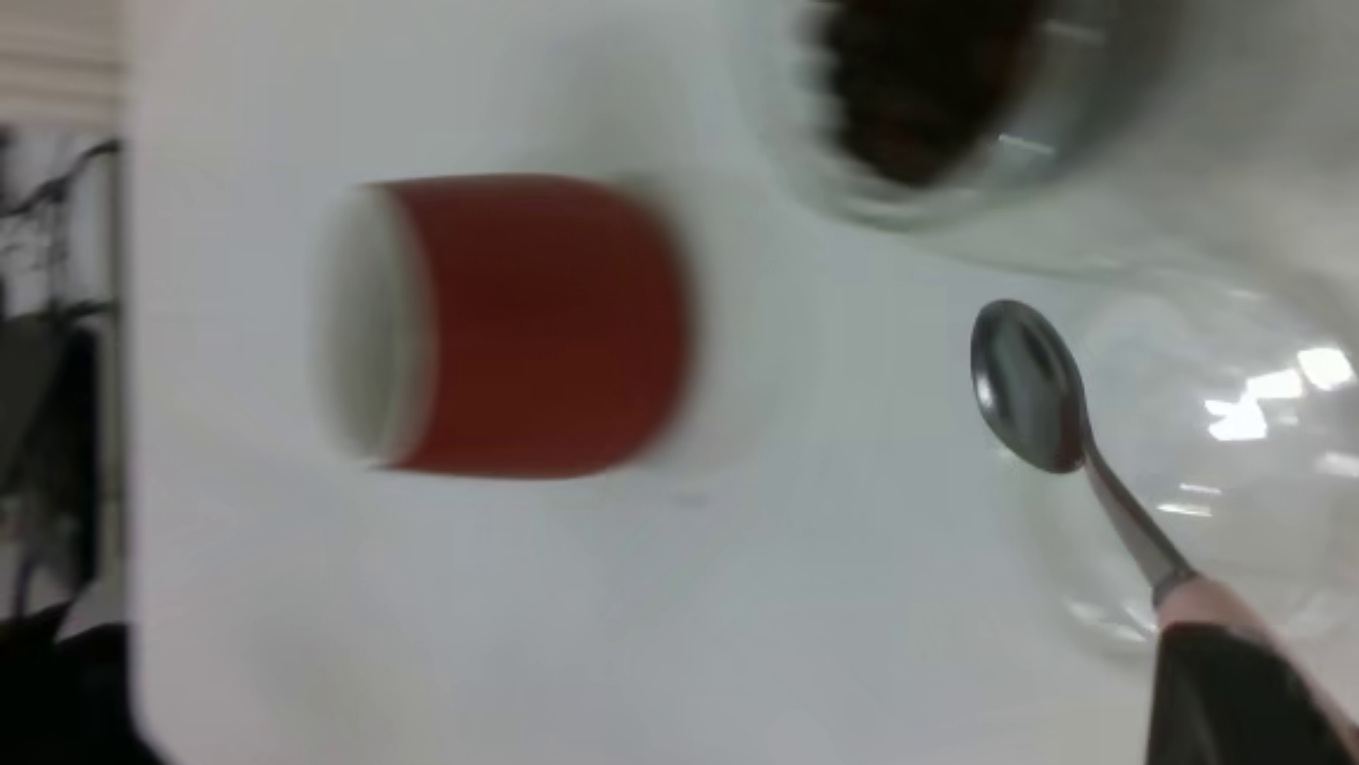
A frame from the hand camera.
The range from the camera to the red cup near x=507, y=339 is 388 mm.
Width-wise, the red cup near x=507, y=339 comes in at 108 mm.
